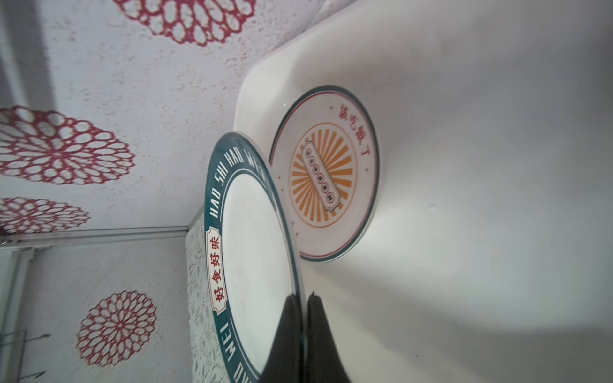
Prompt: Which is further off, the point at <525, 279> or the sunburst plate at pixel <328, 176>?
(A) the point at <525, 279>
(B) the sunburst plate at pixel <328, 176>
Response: (B) the sunburst plate at pixel <328, 176>

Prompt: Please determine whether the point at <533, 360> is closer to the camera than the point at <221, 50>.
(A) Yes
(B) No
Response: (A) Yes

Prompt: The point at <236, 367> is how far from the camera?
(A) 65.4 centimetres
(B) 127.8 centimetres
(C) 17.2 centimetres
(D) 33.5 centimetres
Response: (C) 17.2 centimetres

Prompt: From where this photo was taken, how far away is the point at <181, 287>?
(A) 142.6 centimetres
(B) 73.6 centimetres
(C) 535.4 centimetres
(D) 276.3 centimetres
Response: (B) 73.6 centimetres

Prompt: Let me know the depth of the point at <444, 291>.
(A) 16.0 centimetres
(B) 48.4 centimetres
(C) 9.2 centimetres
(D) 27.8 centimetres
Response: (A) 16.0 centimetres

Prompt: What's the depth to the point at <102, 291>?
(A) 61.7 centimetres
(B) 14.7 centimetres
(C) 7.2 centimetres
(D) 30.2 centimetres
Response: (A) 61.7 centimetres

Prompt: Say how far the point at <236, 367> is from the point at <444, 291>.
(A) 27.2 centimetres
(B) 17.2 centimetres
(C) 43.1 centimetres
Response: (B) 17.2 centimetres

